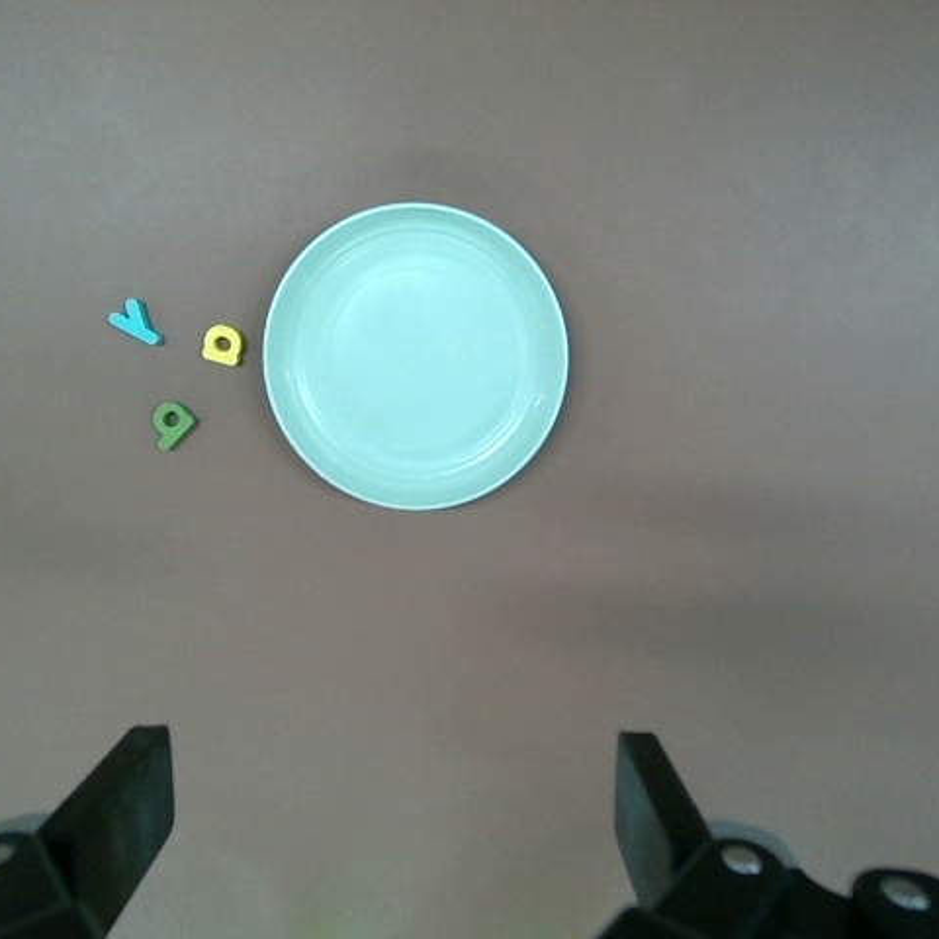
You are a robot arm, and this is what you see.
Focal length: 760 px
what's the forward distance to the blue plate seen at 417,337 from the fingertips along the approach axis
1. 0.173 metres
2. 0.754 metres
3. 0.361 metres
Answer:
3.
